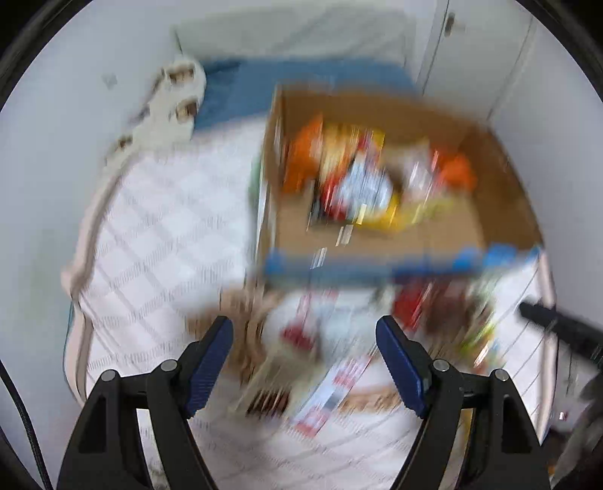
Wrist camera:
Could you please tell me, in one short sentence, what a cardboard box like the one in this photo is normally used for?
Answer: It is normally used for storing or carrying things.
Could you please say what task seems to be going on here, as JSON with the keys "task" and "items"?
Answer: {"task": "moving items between the quilted surface and an open box", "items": "assorted packets"}
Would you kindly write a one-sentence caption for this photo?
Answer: A two-fingered gripper reaches towards colourful packets lying beside an open cardboard box on a white quilted surface.
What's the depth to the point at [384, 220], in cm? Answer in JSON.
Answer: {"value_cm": 27.5}
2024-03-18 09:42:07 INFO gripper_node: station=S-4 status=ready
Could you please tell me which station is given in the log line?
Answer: The station given in the log line is S-4.
